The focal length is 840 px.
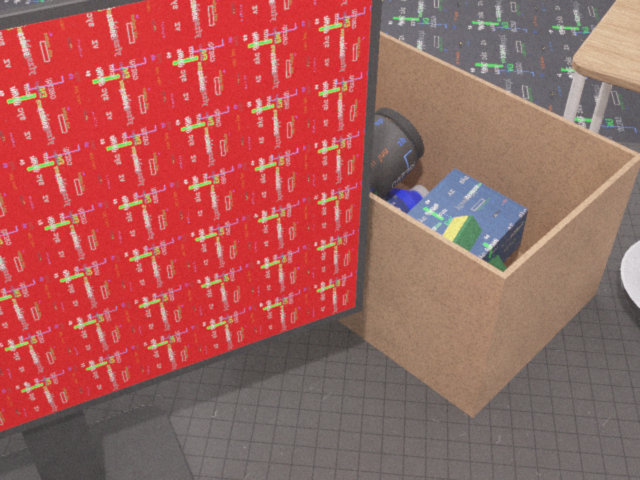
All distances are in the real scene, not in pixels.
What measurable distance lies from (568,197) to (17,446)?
685 millimetres

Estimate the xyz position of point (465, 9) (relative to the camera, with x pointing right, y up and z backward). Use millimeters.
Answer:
(534, 846, -3076)

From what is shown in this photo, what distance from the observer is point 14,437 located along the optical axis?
89.9cm

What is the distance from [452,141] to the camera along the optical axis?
1.09 metres

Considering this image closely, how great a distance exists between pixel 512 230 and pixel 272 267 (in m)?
0.36

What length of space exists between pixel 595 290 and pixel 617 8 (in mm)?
1339

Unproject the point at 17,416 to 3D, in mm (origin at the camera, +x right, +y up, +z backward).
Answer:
(-258, -150, -714)

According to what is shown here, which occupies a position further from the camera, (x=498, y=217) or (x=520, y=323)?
(x=498, y=217)

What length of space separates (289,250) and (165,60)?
0.23m

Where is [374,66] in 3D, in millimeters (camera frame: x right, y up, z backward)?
(42, 133, -641)

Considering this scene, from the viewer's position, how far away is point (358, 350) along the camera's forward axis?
3.247 feet

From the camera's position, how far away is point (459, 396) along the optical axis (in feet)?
3.02

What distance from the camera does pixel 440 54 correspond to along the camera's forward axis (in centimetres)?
284.6

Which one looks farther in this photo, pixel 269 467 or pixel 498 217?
pixel 498 217

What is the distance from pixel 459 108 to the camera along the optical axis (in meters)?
1.06

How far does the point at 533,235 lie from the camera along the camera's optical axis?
42.37 inches

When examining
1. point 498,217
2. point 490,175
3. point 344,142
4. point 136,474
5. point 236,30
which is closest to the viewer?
point 236,30

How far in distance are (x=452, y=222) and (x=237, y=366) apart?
0.30m

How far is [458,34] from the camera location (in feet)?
9.66

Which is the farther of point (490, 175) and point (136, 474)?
point (490, 175)

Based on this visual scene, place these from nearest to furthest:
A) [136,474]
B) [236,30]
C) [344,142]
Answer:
[236,30], [344,142], [136,474]

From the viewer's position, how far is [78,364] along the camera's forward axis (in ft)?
2.32

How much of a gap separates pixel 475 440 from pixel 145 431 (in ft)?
1.16
